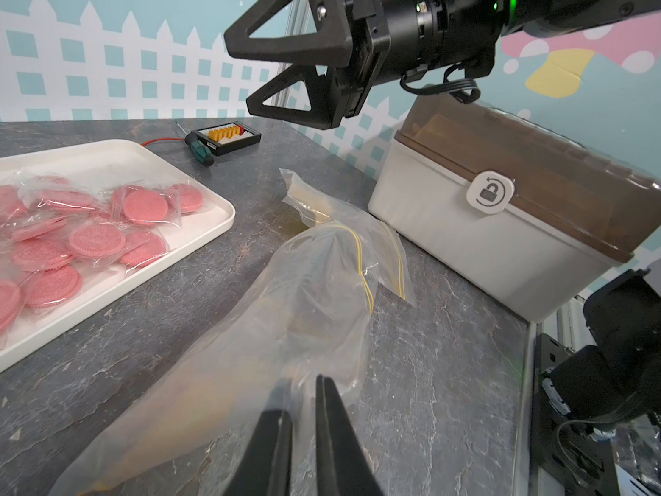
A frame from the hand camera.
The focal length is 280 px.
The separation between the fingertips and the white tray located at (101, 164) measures 43.1 centimeters.
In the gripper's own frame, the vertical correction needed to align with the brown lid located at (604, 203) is 3.1 centimeters down.
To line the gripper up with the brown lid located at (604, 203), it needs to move 35.0 centimeters right.
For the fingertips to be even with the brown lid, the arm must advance 24.5 centimeters.
